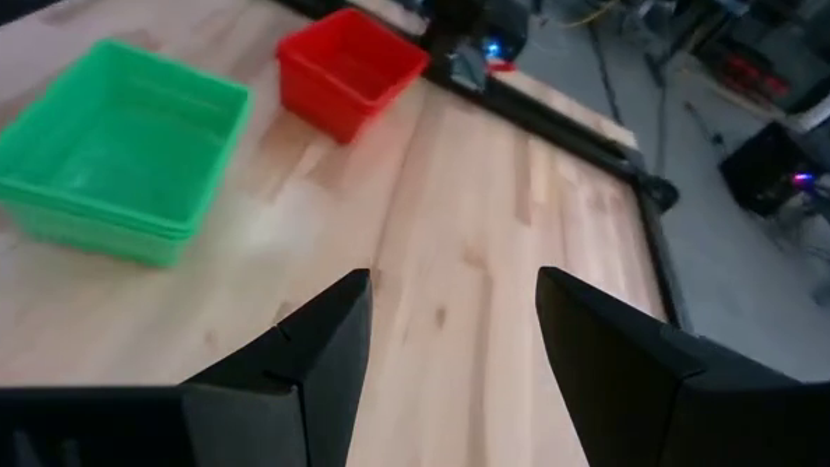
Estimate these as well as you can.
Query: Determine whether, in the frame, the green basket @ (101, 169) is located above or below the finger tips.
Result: In the frame, the green basket @ (101, 169) is above the finger tips.
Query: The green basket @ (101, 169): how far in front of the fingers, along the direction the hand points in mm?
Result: The approach depth from the fingertips to the green basket @ (101, 169) is about 238mm.
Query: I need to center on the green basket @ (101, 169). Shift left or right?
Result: The green basket @ (101, 169) lies to the gripper's left.
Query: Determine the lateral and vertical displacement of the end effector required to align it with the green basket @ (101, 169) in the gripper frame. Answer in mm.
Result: To line the gripper up with the green basket @ (101, 169) in its own frame, it should move 257mm to the left and 32mm down.
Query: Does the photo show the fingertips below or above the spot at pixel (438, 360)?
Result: The fingertips appear above the spot at pixel (438, 360) in the photo.
